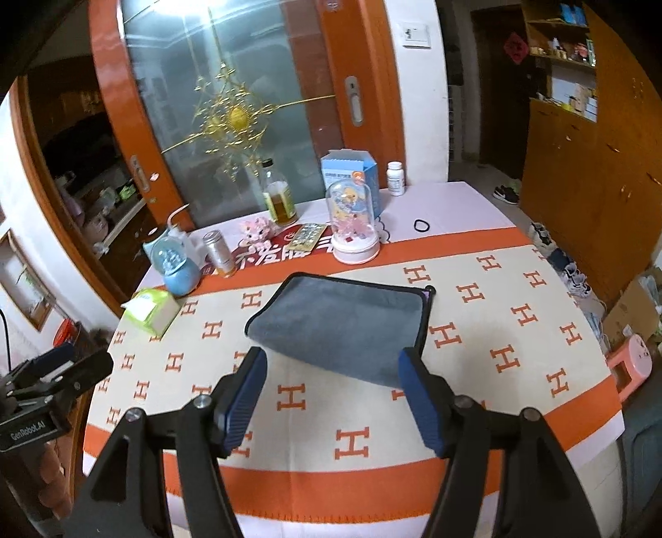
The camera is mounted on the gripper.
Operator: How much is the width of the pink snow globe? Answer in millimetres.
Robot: 89 mm
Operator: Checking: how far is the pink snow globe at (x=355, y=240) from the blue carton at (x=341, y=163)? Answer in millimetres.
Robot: 202 mm
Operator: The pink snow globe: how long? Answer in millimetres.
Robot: 178 mm
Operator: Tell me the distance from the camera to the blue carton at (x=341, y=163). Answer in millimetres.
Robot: 561 mm
